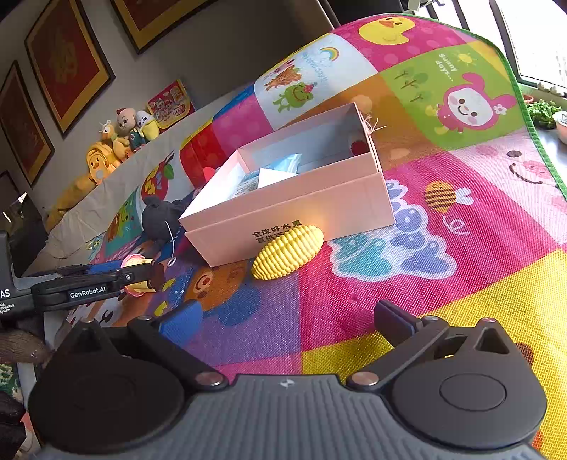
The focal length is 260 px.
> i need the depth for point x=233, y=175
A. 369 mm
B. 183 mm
A
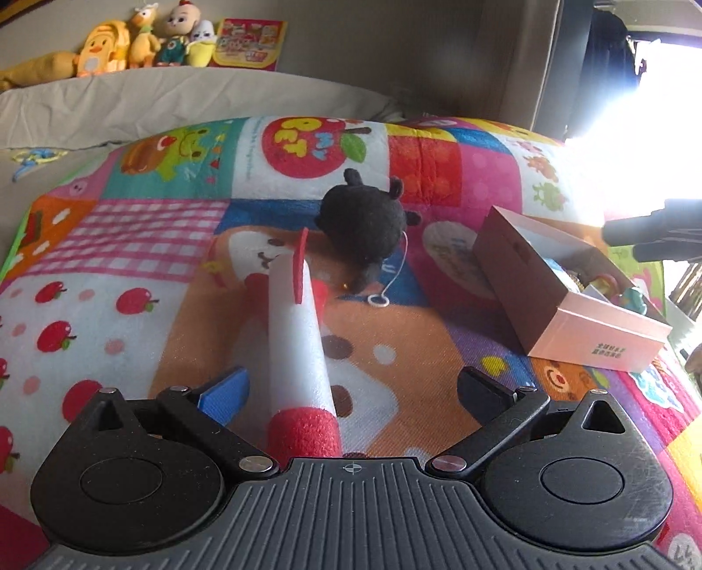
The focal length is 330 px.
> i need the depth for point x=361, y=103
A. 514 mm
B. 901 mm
B
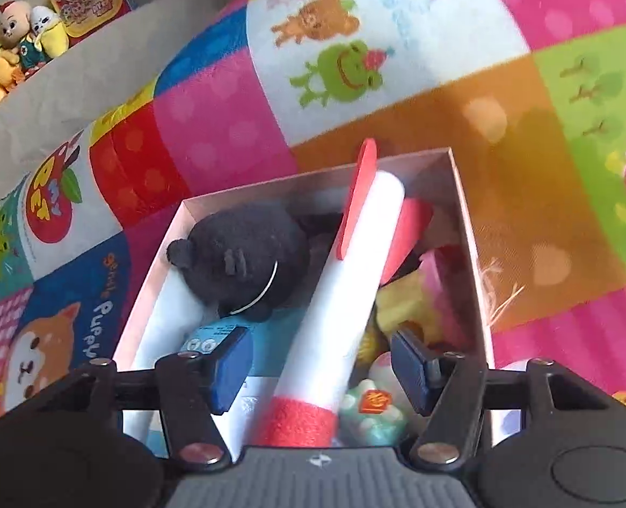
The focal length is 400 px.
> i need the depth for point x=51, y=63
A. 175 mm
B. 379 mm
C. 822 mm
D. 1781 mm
C
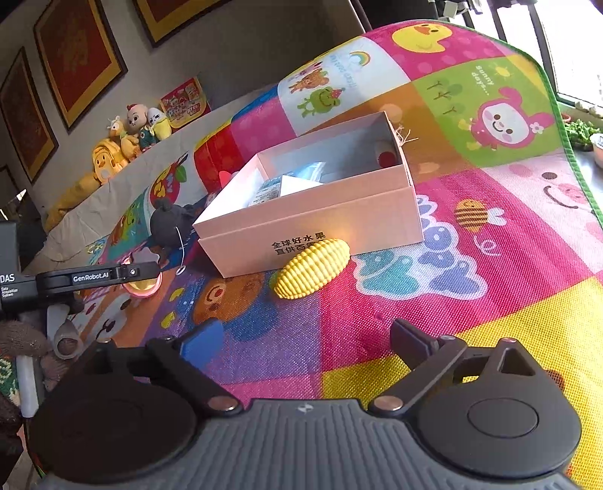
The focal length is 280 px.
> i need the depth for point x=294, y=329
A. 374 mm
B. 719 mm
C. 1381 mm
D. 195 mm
D
